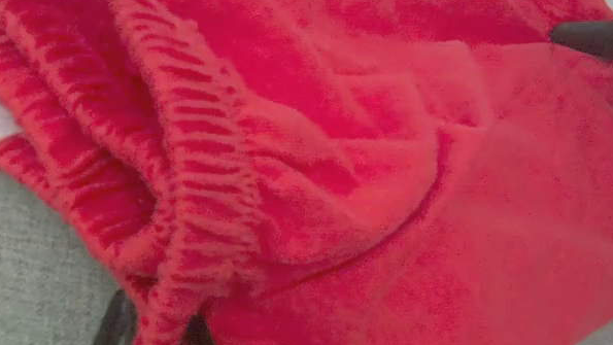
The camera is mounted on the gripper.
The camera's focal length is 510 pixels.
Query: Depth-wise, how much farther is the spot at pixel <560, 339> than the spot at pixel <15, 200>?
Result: 75 mm.
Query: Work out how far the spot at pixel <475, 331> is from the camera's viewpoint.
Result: 144 mm.
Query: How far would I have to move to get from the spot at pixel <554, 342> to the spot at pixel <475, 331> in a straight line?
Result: 41 mm.
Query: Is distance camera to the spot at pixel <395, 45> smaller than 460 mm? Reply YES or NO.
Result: YES.
